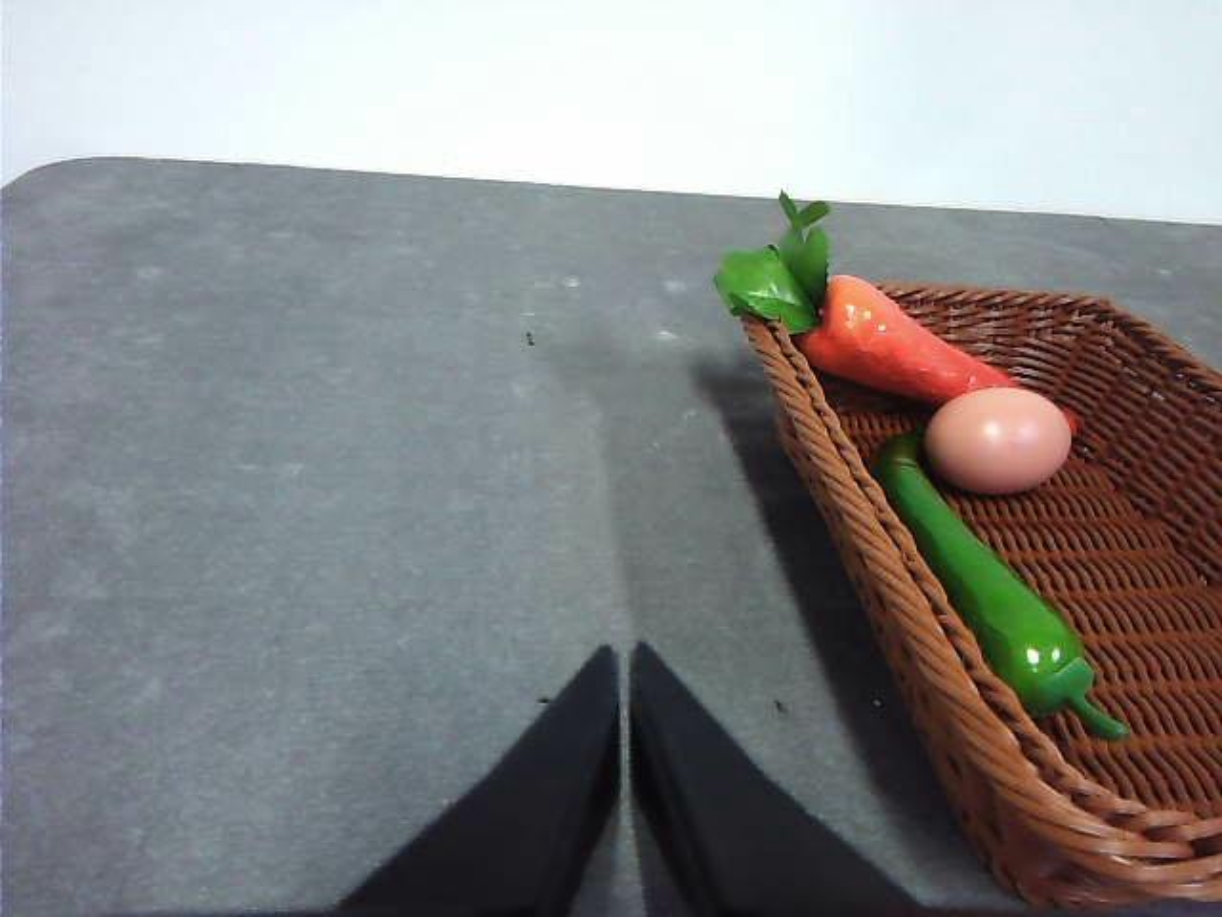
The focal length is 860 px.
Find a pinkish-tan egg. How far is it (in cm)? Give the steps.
Position in the image: (995, 442)
Edge pixels: (925, 440), (1072, 440)
Size in the image = 1072 - 925 = 147 px
Actual size ≈ 5.7 cm
Distance from the camera = focal length * actual size / size in the image = 860 * 5.7 / 147 = 33.3 cm
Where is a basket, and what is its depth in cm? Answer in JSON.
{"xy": [898, 629], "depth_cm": 23.0}
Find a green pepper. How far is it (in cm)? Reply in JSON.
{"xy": [984, 585], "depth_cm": 27.0}
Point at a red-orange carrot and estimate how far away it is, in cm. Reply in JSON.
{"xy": [898, 344], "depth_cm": 37.4}
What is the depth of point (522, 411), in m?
0.42
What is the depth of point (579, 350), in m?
0.48
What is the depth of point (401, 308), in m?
0.50
